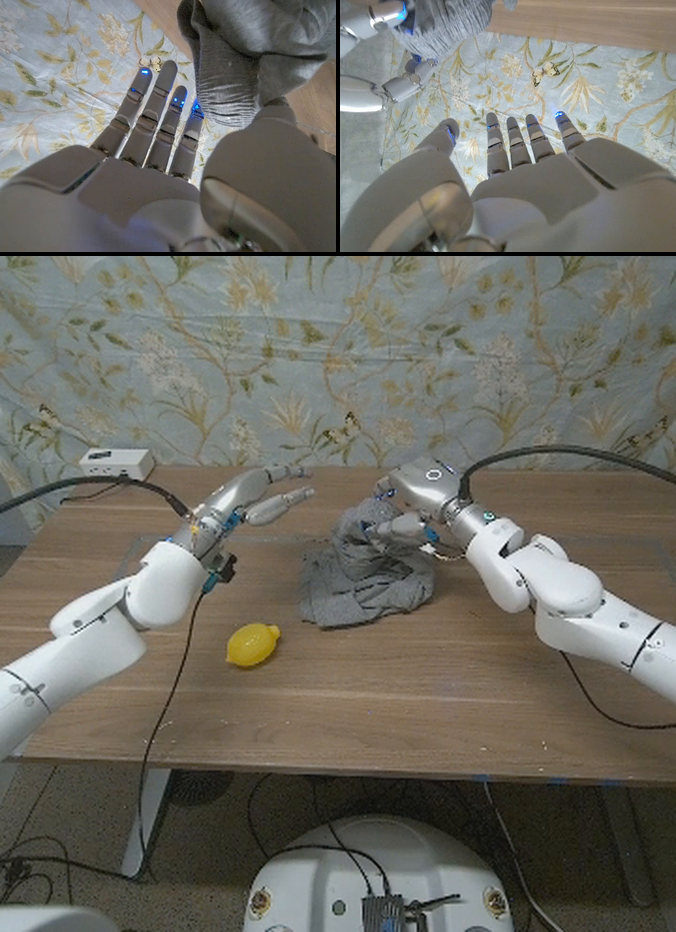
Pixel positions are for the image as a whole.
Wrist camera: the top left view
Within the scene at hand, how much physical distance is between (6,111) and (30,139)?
74 mm

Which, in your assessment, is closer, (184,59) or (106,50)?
(106,50)

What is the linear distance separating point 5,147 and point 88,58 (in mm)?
276

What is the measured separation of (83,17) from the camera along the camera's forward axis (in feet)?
1.175

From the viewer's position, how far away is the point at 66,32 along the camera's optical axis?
13.85 inches

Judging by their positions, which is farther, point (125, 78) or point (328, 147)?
point (328, 147)

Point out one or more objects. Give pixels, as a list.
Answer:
- shorts [233, 63]

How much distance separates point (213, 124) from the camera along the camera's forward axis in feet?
2.364

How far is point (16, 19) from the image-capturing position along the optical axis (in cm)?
30.7

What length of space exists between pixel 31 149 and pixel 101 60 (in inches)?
10.92

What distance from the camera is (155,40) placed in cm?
45.8

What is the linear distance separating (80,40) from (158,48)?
8.08 inches

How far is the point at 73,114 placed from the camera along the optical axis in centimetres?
41.1

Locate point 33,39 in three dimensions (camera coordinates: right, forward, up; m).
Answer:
(-0.282, 0.328, 0.167)

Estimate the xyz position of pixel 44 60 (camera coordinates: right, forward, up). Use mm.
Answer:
(-275, 347, 134)

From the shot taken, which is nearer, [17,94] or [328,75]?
[328,75]

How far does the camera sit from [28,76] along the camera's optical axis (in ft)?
1.128

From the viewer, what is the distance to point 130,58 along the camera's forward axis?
17.30 inches
